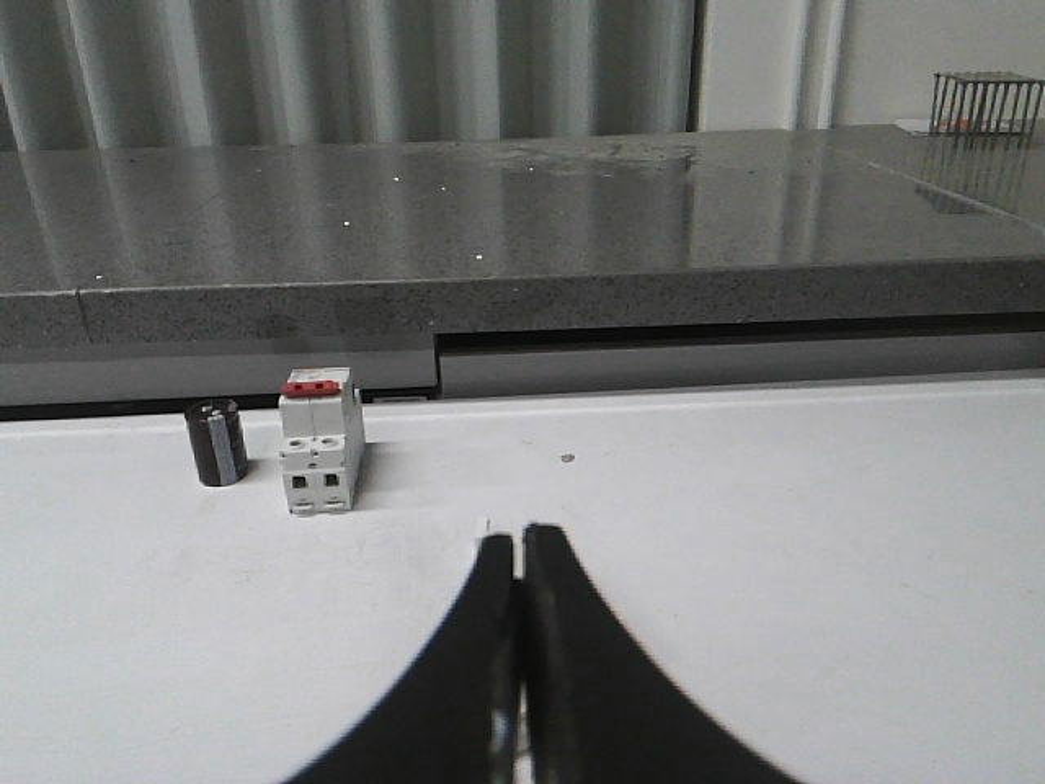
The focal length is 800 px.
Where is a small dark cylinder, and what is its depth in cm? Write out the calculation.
Pixel: (216, 432)
Edges: (209, 401), (225, 484)
Size in the image = sqrt((225 - 209)**2 + (484 - 401)**2) = 85 px
True size ~ 5.1 cm
Depth = focal length * true size / size in the image = 800 * 5.1 / 85 = 48.0 cm
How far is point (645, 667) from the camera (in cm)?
7.8
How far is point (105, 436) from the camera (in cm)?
55.0
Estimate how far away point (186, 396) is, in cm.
58.4
